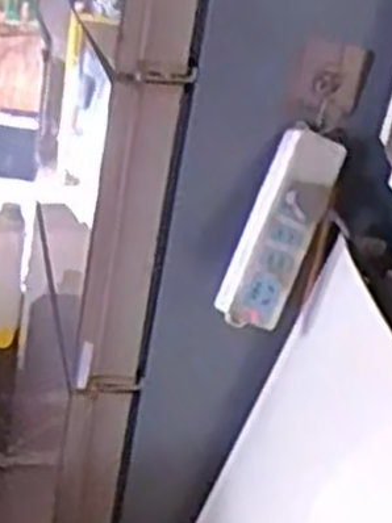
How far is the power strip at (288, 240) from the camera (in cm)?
89.3
